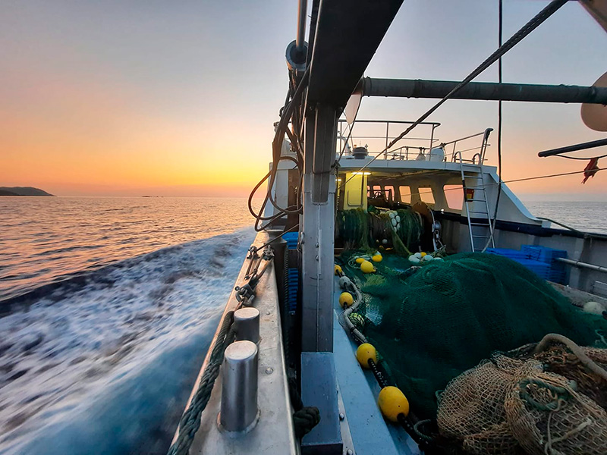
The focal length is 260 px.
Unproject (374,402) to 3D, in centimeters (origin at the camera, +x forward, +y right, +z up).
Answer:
(198, 55, -135)

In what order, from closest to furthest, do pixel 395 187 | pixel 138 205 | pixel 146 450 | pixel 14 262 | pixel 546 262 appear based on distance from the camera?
pixel 146 450, pixel 546 262, pixel 14 262, pixel 395 187, pixel 138 205

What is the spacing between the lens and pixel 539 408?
119 cm

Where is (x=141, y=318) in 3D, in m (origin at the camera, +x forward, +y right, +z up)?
(4.51, -2.83, -1.59)

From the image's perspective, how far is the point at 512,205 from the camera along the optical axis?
612 cm

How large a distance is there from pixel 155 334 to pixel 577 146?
17.9 feet

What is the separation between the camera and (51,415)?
237 cm

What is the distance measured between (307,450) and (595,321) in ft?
10.7

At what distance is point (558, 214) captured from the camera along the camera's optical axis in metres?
35.1

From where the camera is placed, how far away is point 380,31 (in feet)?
3.03

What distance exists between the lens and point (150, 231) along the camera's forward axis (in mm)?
12844

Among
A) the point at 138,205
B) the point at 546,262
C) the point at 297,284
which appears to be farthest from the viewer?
the point at 138,205

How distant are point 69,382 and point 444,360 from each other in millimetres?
3977

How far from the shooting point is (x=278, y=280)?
3.01 meters

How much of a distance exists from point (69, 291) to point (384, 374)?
20.8ft

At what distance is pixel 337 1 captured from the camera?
2.69 ft

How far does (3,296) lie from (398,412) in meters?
6.89

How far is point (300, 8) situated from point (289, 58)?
0.36m

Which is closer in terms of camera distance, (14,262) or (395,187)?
(14,262)

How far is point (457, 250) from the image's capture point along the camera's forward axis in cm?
723

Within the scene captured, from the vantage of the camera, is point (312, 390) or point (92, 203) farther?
point (92, 203)

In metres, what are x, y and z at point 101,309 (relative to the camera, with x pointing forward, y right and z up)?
(4.71, -3.69, -1.49)
